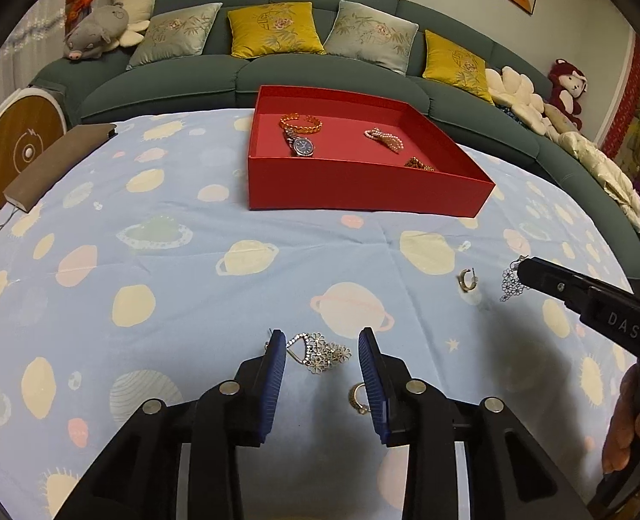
Q: Can you measure the red box located at [364, 195] to the spot at [475, 93]?
A: 134.4 cm
Q: In terms of depth, which comes first from the camera: the point located at [322, 353] or the green sofa located at [279, 71]?
A: the point located at [322, 353]
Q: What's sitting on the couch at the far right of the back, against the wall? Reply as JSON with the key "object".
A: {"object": "plush toy"}
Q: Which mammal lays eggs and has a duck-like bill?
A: The platypus
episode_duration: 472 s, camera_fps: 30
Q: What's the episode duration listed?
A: The episode duration is 472 s.
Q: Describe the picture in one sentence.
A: A gripper's two jaws reach over jewelry on a table with a planet-patterned cloth, with an open tray of more jewelry, a second gripper at the right and a cushioned couch behind.
